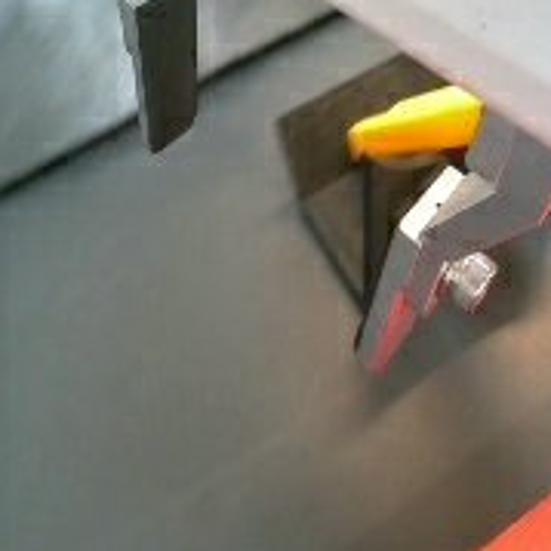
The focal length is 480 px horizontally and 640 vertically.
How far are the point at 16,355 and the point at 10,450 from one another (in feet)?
0.171

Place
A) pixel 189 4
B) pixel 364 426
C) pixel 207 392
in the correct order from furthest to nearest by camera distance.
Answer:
pixel 207 392 → pixel 364 426 → pixel 189 4

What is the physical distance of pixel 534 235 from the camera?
0.869ft

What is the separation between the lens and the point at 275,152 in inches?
13.41

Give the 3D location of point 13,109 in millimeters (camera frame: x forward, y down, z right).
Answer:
(366, -98, -205)

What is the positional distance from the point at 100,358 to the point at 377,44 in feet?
0.916

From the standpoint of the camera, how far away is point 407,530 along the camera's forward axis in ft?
0.631

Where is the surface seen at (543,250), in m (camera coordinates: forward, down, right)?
(0.259, -0.009, 0.136)

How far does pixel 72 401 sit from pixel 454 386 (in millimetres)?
193

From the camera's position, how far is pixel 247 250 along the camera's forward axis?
29.2cm

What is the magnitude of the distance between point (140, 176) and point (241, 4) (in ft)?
0.464

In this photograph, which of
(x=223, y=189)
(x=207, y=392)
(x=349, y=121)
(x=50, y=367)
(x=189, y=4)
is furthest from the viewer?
(x=223, y=189)

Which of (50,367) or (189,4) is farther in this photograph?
(50,367)

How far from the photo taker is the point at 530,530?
13.9 centimetres

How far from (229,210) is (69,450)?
148 mm

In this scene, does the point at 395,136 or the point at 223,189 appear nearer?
the point at 395,136

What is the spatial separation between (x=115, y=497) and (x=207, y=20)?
0.295m

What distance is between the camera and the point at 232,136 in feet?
1.179

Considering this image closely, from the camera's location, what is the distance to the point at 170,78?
0.159 m

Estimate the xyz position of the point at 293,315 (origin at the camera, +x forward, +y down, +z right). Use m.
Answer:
(0.260, 0.016, 0.010)

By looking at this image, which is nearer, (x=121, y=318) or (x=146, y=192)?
(x=121, y=318)

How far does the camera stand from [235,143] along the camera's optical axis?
354 mm

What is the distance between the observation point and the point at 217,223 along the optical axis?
0.310 m
